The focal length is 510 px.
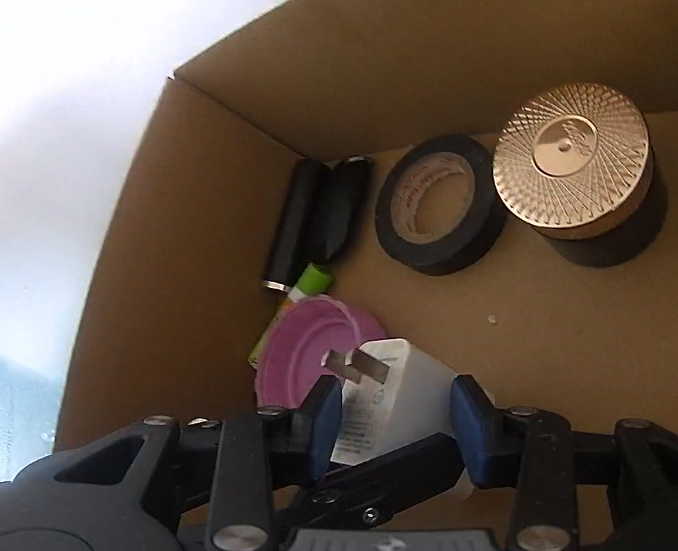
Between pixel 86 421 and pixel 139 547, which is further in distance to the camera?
pixel 86 421

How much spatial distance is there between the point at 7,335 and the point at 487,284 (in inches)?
31.99

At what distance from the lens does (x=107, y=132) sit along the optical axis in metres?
0.82

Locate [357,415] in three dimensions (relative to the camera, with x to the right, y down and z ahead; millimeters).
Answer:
(5, 38, 138)

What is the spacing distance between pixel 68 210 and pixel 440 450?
839 mm

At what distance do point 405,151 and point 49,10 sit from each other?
796mm

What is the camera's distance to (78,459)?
3.00 inches

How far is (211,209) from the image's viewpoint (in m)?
0.28

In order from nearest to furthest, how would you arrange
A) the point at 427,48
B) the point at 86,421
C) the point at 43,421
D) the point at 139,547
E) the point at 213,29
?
the point at 139,547 → the point at 427,48 → the point at 86,421 → the point at 43,421 → the point at 213,29

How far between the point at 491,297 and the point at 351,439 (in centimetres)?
10.7

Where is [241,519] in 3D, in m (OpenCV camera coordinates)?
(-0.014, 0.032, 0.063)

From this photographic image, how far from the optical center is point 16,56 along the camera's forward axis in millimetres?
683

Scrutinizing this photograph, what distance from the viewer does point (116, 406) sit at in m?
0.24

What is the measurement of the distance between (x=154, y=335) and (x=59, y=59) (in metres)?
0.74

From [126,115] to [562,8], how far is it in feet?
2.80

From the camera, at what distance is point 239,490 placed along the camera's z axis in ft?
0.23

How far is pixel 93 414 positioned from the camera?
227 mm

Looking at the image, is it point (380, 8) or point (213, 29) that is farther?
point (213, 29)

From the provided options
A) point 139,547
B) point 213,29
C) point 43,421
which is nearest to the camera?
point 139,547

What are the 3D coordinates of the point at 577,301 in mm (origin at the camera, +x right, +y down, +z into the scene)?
(94, 10, 188)

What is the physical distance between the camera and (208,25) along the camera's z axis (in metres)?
0.92

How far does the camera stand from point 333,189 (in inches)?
11.45

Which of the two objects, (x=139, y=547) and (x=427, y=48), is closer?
(x=139, y=547)
